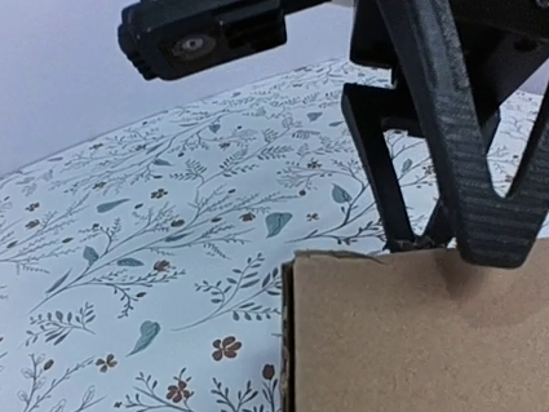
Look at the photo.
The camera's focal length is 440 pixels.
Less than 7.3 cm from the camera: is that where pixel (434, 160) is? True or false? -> False
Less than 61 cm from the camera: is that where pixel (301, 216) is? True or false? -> True
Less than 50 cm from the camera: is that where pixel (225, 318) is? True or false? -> True
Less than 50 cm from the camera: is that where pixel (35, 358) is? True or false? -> True
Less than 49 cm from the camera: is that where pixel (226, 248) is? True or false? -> True
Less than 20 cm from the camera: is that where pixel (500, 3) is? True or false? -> True
